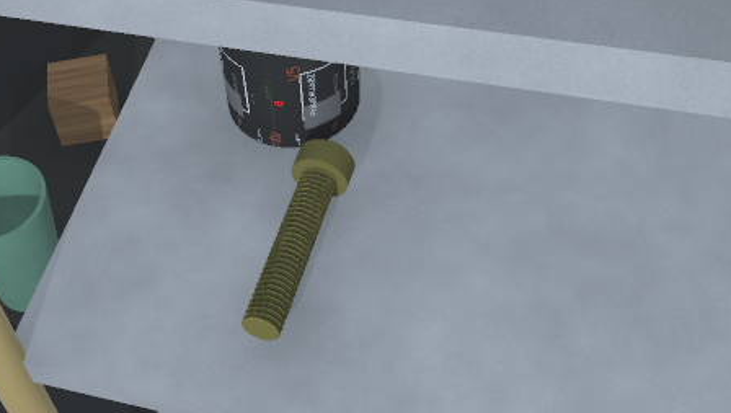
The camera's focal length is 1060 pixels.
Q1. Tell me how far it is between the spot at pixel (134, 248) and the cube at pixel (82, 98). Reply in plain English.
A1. Straight-line distance, the spot at pixel (134, 248) to the cube at pixel (82, 98): 33.2 cm.

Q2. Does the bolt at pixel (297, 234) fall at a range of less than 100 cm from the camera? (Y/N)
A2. Y

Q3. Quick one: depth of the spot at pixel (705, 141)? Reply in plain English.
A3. The spot at pixel (705, 141) is at a depth of 47.6 cm.

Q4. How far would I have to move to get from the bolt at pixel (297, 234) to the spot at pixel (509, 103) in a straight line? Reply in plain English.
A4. distance from the bolt at pixel (297, 234) to the spot at pixel (509, 103) is roughly 12.7 cm

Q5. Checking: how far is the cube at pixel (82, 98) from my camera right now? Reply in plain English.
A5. The distance between the camera and the cube at pixel (82, 98) comes out to 74.5 cm.

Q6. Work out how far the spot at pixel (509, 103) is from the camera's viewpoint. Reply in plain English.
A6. From the viewpoint of this photo, the spot at pixel (509, 103) is 49.1 cm away.

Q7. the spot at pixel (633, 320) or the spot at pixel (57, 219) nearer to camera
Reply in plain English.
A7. Between the spot at pixel (633, 320) and the spot at pixel (57, 219), the one more in the foreground is the spot at pixel (633, 320).

